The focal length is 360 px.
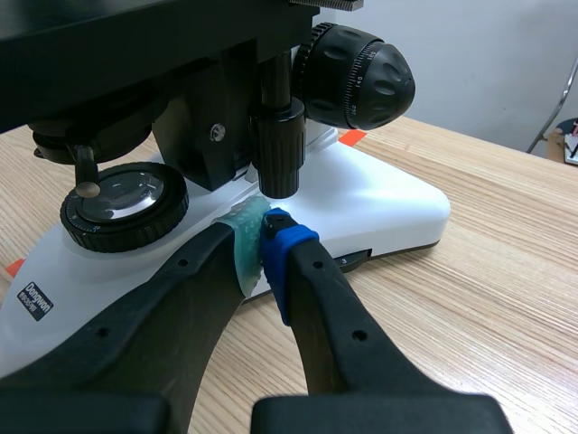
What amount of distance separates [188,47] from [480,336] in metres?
0.22

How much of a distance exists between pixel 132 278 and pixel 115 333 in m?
0.12

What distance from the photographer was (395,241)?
0.25m

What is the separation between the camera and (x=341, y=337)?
67mm

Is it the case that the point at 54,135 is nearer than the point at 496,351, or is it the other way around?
the point at 54,135

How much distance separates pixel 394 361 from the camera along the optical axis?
0.06 metres

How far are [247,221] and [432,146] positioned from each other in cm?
32.1

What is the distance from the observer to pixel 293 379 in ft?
0.66

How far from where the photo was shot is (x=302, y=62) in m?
0.19

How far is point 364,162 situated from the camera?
0.26 meters

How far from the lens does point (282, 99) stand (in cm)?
15.4

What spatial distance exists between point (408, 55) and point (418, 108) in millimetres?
181

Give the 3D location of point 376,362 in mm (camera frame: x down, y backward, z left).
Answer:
(26, -61, -14)

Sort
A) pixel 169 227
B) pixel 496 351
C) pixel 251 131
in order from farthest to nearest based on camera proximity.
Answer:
1. pixel 496 351
2. pixel 169 227
3. pixel 251 131

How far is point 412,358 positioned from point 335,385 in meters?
0.17

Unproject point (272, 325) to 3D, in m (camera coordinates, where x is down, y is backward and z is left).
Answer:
(0.070, -0.226, 0.014)

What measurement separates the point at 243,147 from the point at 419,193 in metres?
0.13

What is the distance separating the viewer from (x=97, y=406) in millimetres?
45

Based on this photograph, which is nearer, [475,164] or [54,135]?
[54,135]

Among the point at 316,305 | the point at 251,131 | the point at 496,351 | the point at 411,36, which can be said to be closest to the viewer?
the point at 316,305

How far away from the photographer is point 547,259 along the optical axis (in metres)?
0.26

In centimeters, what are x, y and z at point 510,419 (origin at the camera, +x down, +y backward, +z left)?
(10.8, -18.4, -11.4)

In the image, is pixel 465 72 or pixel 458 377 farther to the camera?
pixel 465 72
